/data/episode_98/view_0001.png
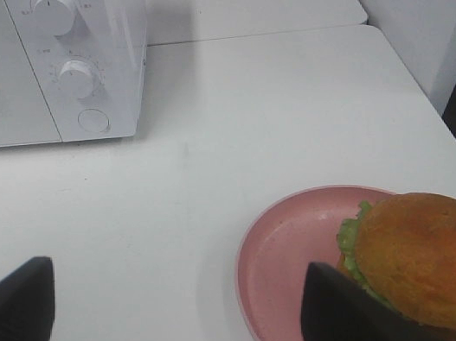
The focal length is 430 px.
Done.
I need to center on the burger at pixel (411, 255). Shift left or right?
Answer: Right
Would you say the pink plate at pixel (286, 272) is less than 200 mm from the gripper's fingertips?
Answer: No
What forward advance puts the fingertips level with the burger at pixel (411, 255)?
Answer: 122 mm
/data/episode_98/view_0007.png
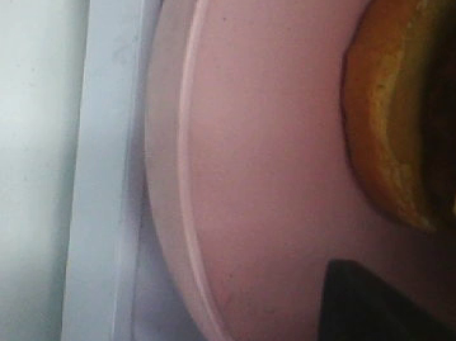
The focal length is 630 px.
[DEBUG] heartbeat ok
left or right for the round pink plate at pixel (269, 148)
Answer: Right
